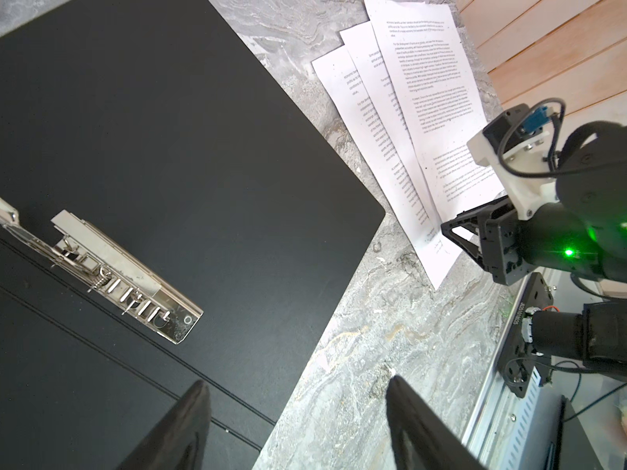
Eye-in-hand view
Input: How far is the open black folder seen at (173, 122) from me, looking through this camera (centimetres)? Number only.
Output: 20.6
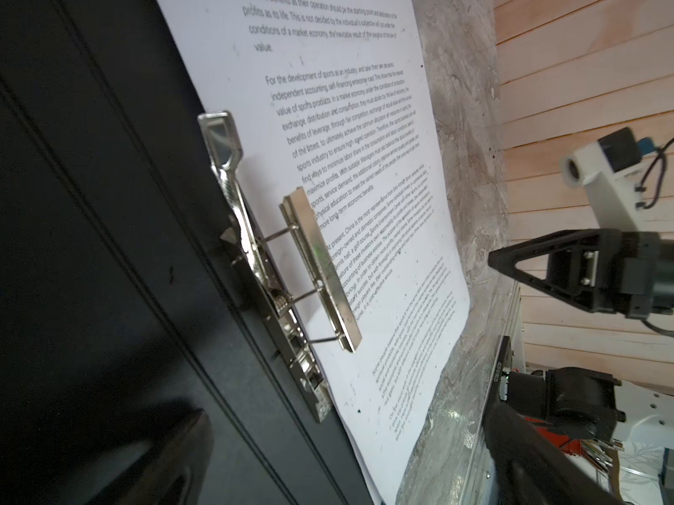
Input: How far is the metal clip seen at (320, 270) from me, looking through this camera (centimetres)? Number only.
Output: 10.8
